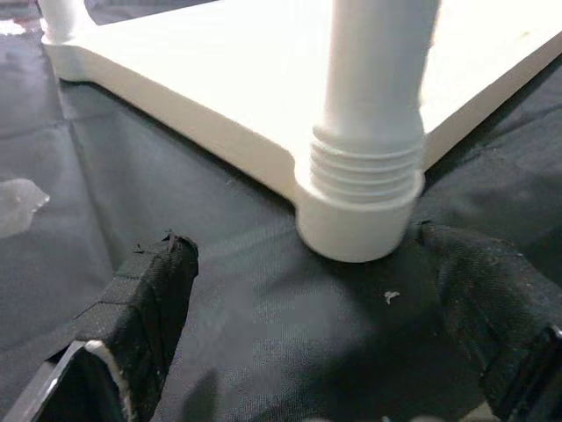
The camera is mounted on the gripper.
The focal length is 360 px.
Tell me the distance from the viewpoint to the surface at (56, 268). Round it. 16 centimetres or so.
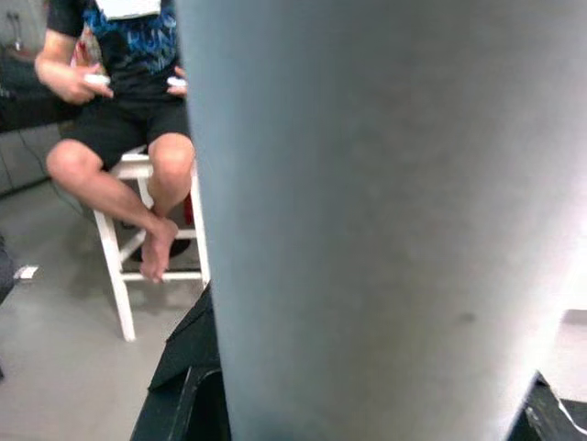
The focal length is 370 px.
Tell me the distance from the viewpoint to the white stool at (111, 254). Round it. 115 centimetres or so.
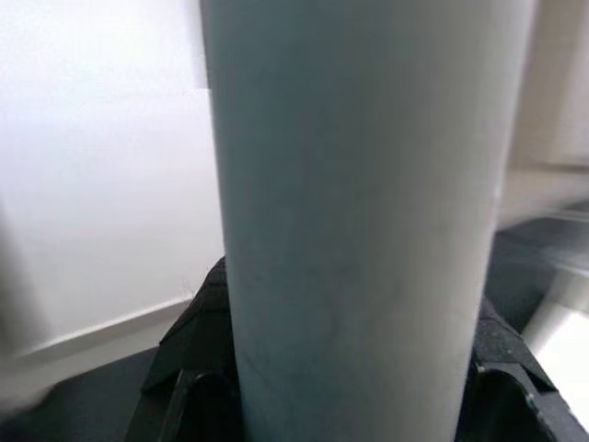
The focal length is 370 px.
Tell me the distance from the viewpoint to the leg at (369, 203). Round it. 5 centimetres or so.
